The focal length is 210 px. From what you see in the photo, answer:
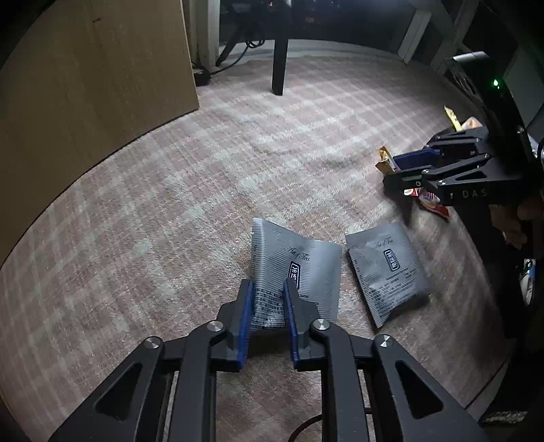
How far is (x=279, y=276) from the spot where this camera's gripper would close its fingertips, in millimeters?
9

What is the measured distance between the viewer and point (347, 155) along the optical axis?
7.99 inches

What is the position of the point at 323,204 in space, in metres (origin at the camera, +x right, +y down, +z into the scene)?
(0.045, -0.021, 0.174)

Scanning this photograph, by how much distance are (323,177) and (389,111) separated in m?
0.230

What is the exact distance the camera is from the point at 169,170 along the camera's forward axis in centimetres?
17.1

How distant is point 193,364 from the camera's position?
0.055m

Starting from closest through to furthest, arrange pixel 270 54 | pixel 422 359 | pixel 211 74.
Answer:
1. pixel 422 359
2. pixel 211 74
3. pixel 270 54

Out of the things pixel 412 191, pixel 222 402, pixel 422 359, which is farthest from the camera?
pixel 412 191

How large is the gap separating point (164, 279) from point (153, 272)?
10mm

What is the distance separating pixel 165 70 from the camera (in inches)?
5.88

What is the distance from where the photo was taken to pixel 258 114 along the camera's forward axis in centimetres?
21.5

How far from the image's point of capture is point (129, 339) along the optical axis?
0.111m

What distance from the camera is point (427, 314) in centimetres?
14.3

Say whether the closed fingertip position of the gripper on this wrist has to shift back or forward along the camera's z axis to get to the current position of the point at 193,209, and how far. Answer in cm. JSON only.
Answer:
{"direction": "forward", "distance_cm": 2.8}

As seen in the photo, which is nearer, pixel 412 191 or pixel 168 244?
pixel 168 244

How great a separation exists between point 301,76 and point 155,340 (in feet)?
1.232

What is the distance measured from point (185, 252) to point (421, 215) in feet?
0.767

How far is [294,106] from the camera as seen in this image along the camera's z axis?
0.756ft

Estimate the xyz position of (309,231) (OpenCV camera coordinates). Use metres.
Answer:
(0.031, 0.002, 0.162)

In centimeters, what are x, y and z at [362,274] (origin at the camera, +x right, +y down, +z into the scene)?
(7.2, 3.5, 15.0)

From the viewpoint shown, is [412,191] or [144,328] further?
[412,191]

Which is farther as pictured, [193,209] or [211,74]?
[211,74]

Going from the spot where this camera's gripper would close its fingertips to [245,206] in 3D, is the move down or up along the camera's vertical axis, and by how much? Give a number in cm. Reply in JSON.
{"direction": "up", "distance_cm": 5.2}

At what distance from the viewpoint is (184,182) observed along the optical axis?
0.168m

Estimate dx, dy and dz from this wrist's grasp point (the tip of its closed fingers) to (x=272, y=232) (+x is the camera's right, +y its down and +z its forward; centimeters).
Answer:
(0.2, -3.3, 0.6)

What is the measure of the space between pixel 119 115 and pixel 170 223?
0.447 ft

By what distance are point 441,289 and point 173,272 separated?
24.6 cm
